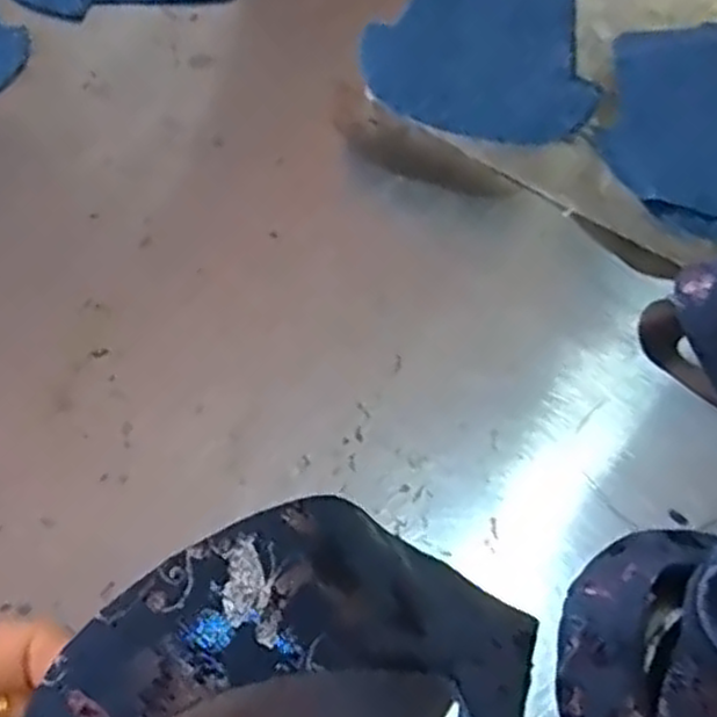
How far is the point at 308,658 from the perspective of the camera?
0.215m

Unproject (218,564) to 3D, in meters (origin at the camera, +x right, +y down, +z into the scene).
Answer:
(-0.036, 0.053, 0.218)

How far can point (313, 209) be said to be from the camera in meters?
0.461

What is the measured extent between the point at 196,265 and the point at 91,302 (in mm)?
57

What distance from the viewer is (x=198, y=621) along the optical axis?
21.0cm

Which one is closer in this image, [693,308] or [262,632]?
[262,632]

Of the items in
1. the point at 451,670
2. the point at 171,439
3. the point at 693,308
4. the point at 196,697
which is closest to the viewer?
the point at 196,697

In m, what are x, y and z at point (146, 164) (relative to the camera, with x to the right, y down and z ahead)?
(-0.118, -0.108, 0.464)

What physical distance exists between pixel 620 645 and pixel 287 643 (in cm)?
17.5

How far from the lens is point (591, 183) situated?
18.47 inches

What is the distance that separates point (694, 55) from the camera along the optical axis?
50.9 centimetres

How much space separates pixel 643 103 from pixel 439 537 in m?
0.273

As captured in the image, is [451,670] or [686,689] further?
[686,689]

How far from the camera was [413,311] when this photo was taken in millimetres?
437

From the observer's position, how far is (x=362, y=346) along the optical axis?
41.8cm

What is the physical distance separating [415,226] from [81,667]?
0.320 m

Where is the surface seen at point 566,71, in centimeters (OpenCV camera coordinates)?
(11.7, -16.2, 48.1)

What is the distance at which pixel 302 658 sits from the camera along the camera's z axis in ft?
0.703

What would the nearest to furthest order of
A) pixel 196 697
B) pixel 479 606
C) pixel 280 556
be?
pixel 196 697, pixel 280 556, pixel 479 606

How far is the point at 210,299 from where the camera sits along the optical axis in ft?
1.375

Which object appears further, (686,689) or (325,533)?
(686,689)

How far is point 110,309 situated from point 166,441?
0.264 feet

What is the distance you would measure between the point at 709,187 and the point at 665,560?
205 millimetres
